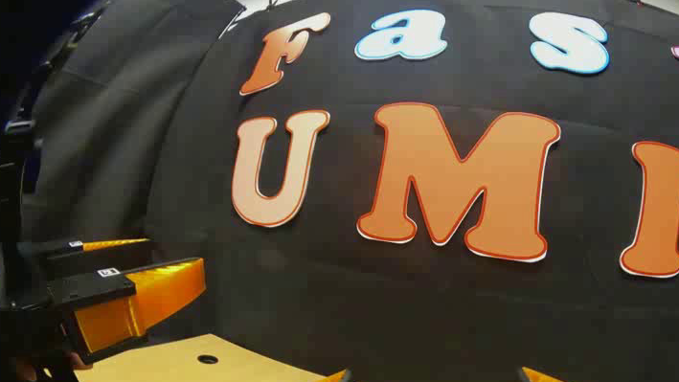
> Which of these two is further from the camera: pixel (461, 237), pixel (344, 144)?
The farther one is pixel (344, 144).
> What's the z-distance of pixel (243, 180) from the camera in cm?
It's about 78.2 cm away.
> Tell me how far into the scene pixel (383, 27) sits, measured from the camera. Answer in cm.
Roughly 70.9 cm from the viewpoint.
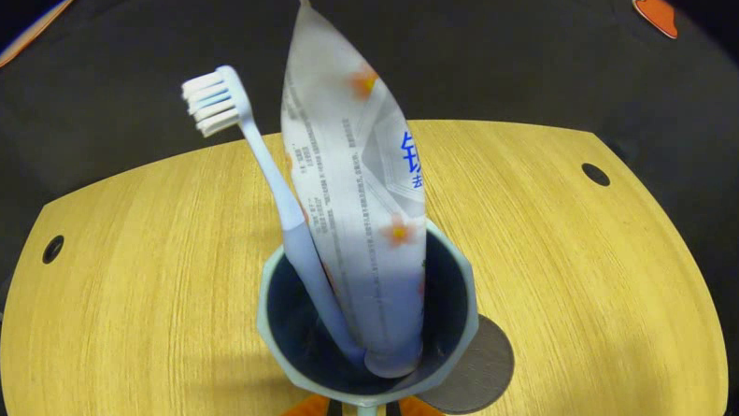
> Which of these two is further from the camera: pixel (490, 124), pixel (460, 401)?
The farther one is pixel (490, 124).
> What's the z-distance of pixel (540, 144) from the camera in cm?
It's about 40.8 cm away.
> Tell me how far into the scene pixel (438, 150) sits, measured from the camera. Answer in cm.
Roughly 36.7 cm from the viewpoint.
